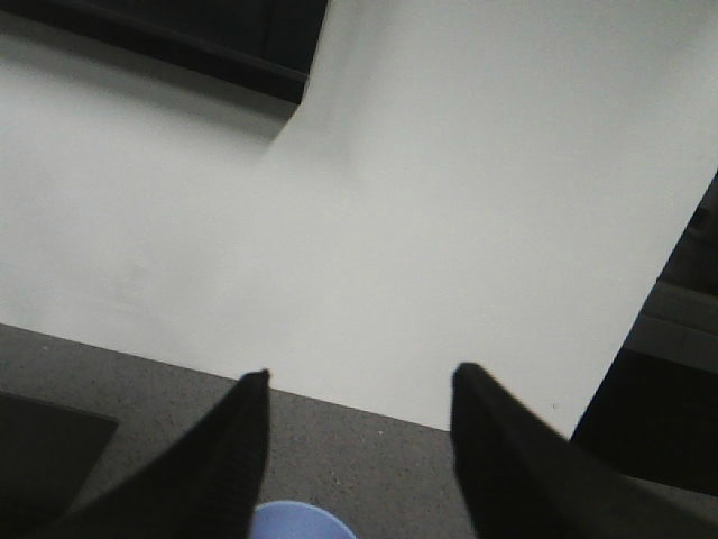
Q: The blue cup: lateral and vertical shift needed to align the TCP, in mm? No need to be exact.
A: Left by 49 mm; down by 187 mm.
Q: Along the direction of approach, how far does the blue cup lie ahead of the tips, in mm? No need to be exact.
A: 152 mm.
